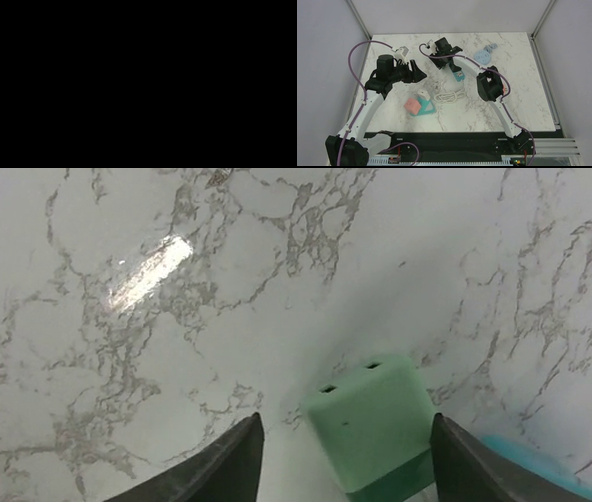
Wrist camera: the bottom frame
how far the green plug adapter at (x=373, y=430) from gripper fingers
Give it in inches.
0.4 inches
